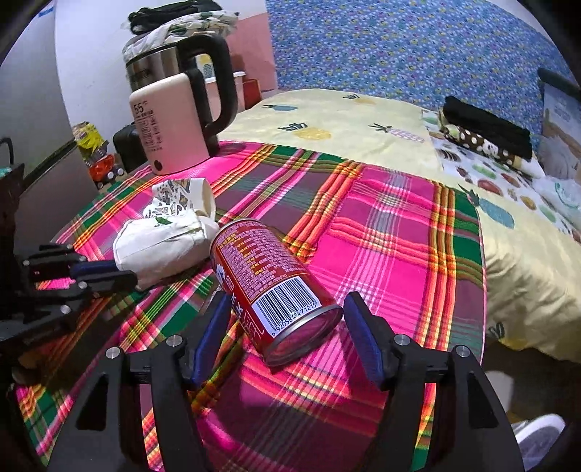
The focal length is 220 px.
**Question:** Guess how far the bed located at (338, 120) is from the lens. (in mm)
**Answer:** 691 millimetres

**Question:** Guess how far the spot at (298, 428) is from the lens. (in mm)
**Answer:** 94 millimetres

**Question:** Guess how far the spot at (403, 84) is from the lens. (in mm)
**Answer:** 811 millimetres

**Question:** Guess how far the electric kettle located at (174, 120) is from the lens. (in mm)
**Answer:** 273 millimetres

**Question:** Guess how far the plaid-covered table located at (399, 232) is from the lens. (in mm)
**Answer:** 192 millimetres

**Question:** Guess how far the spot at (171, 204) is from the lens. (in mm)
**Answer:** 184 millimetres

